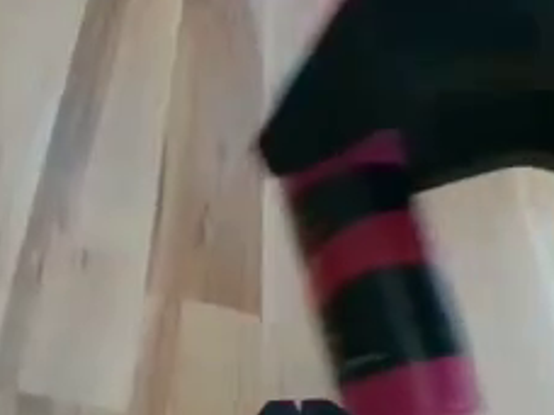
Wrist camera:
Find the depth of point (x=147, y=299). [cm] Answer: 27 cm
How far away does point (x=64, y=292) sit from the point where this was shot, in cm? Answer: 26 cm
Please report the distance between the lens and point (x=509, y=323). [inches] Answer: 13 in
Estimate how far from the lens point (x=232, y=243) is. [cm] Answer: 30 cm
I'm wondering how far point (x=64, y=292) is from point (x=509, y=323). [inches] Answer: 7 in
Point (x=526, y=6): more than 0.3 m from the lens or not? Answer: No
